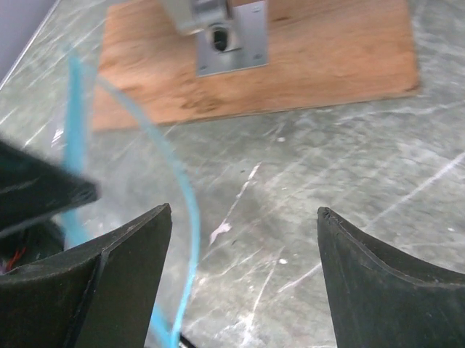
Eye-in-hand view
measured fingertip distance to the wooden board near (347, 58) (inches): 11.6
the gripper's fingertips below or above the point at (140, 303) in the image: above
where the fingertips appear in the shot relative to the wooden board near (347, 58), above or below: below
